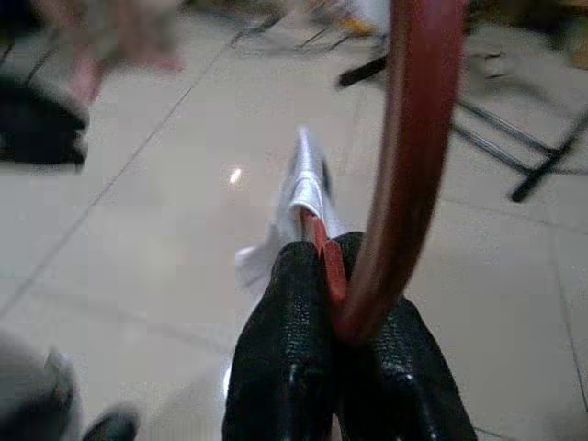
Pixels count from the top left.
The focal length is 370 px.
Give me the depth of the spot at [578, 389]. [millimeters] 759 mm
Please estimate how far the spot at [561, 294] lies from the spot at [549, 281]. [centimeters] 3.5 cm
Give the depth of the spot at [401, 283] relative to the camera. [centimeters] 5.6 cm
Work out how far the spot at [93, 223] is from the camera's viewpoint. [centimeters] 89.7 cm
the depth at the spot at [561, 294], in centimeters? 85.7 cm
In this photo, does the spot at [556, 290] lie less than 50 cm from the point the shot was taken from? No
